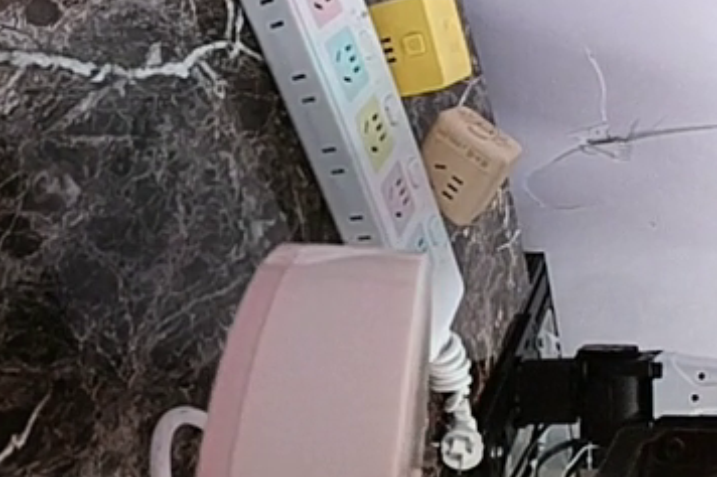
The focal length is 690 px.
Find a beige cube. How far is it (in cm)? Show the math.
Pixel: (470, 153)
Opposite edges: (424, 141), (498, 190)
Size in pixels = sqrt((498 - 424)^2 + (190 - 141)^2) = 89 px
True size ≈ 5.9 cm
Distance from the camera = focal length * true size / size in pixels = 690 * 5.9 / 89 = 45.7 cm
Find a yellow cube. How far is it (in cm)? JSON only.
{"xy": [419, 27], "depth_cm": 38.8}
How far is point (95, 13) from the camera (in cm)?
25.6
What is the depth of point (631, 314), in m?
0.759
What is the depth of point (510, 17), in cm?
68.6
